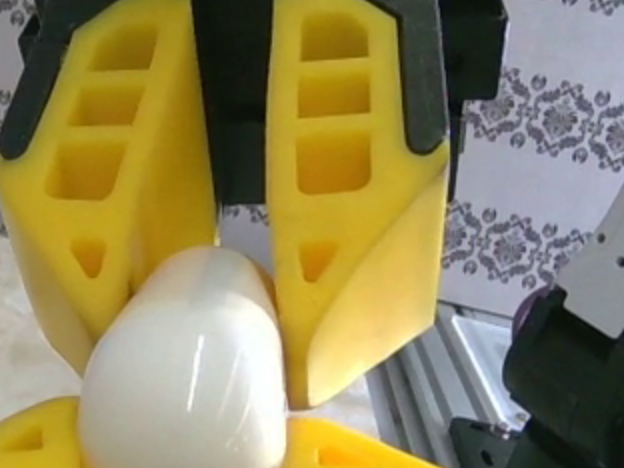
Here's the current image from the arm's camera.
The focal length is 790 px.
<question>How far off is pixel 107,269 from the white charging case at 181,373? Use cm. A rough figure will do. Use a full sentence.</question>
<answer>The real-world distance between the white charging case at 181,373 and pixel 107,269 is approximately 3 cm.</answer>
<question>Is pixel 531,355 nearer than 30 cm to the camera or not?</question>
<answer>No.</answer>
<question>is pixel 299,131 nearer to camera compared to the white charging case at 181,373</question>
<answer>No.</answer>
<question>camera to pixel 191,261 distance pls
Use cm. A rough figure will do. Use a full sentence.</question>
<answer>Relative to the camera, pixel 191,261 sits at a depth of 9 cm.</answer>
